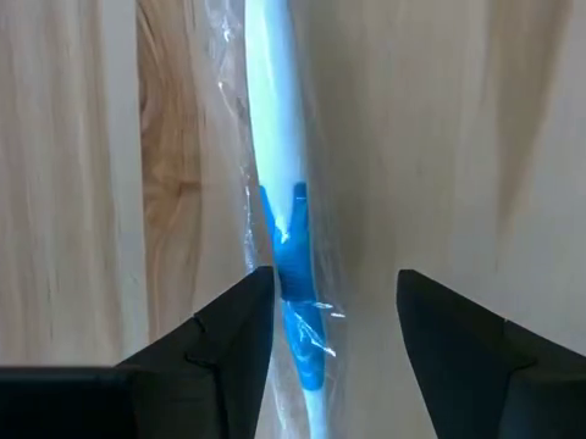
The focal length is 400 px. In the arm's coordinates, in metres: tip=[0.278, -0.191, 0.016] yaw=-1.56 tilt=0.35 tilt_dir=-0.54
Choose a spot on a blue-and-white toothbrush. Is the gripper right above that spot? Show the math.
Blue-and-white toothbrush: pixel (274, 73)
Where the gripper would land: (325, 282)
Gap right in the picture ≈ -0.017 m
Gap up in the picture ≈ 0.057 m
Picture right, in the arm's axes = (cos(yaw), sin(yaw)) = (cos(-1.56), sin(-1.56)) = (0.011, -1.000)
Picture up, in the arm's axes = (-sin(yaw), cos(yaw)) = (1.000, 0.011)
Move = gap right × picture right + gap up × picture up = -0.017 × (0.011, -1.000) + 0.057 × (1.000, 0.011) = (0.057, 0.018) m
New position = tip + move = (0.278, -0.191) + (0.057, 0.018) = (0.335, -0.173) m
Distance to move = √(0.057² + 0.018²) = 0.060 m
Lined up (within 0.02 m)? 0.060 ≥ 0.02, so no
